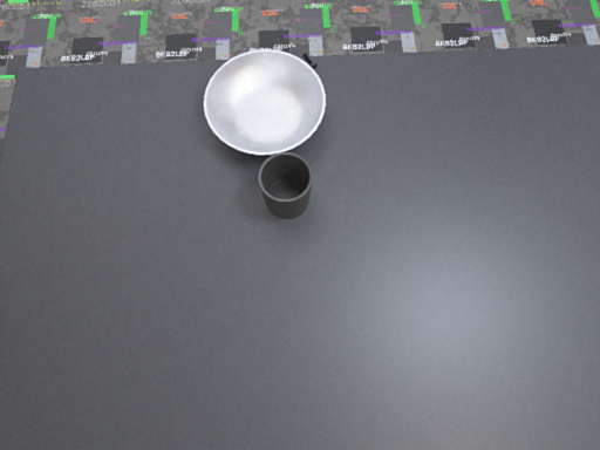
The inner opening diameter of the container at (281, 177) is 59 millimeters.
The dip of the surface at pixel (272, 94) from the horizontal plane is 2 deg.
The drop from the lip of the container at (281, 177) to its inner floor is 66 millimeters.
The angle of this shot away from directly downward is 18 deg.
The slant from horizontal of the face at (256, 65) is 51 deg.
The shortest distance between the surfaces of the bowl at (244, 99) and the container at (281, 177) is 18 millimeters.
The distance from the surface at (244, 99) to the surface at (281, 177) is 138 millimeters.
